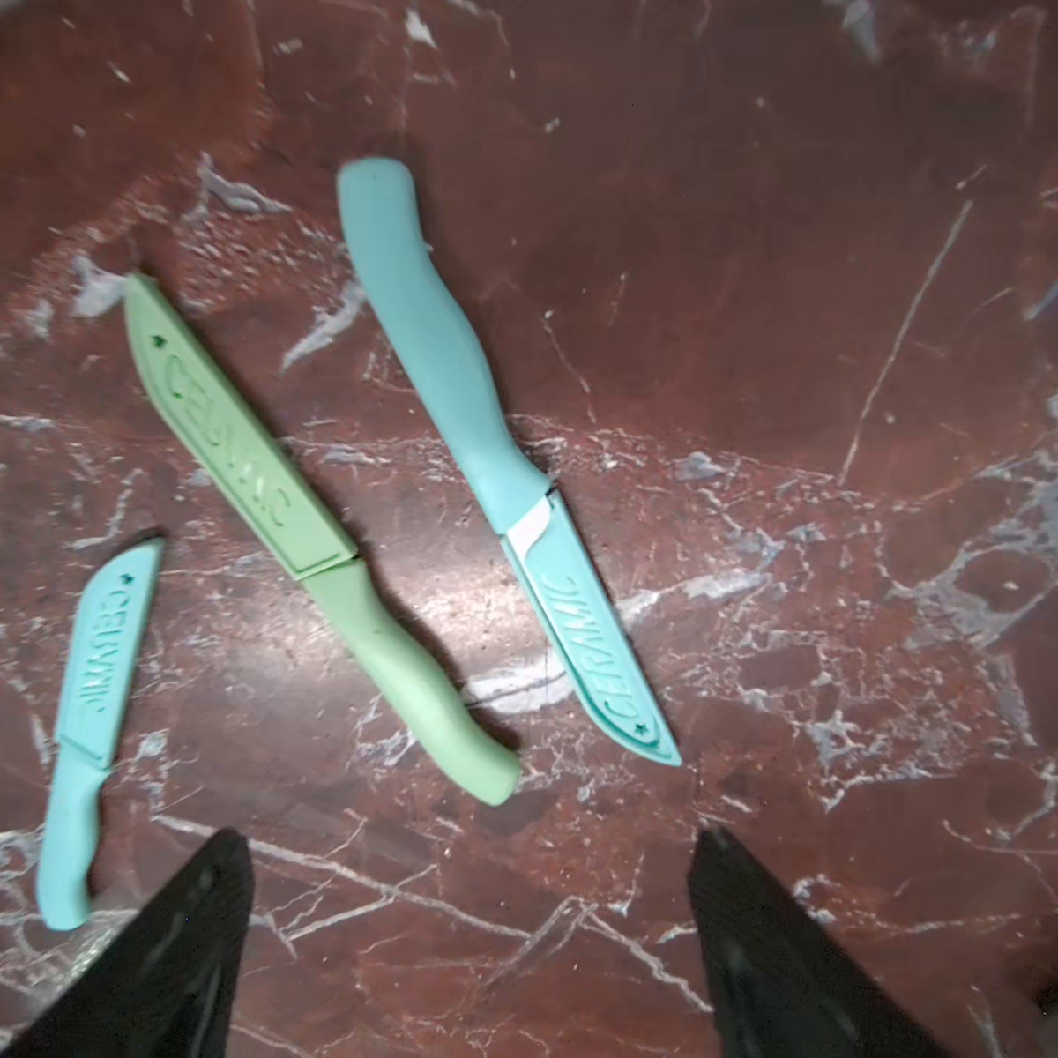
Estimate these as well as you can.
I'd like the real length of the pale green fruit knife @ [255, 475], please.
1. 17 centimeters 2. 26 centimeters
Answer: 1
